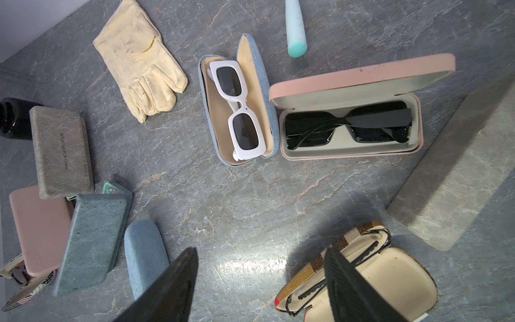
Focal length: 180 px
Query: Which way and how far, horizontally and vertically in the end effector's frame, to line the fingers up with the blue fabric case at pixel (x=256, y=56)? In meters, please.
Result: left: 0.004 meters, up: 0.092 meters
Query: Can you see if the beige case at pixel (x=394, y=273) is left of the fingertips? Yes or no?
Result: no
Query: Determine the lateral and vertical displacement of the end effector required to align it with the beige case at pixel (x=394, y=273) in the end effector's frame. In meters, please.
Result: right: 0.159 meters, down: 0.121 meters
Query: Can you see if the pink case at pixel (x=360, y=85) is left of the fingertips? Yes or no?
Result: no
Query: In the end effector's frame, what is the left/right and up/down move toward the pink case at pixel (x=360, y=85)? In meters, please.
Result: right: 0.094 meters, up: 0.068 meters
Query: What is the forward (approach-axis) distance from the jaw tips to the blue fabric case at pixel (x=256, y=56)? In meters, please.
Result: approx. 0.199 meters
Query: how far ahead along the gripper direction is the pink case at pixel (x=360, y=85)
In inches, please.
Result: approx. 4.6 inches
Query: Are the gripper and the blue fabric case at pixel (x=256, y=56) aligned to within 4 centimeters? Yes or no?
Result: no
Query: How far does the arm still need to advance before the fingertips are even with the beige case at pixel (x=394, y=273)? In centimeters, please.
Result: approx. 7.1 centimeters
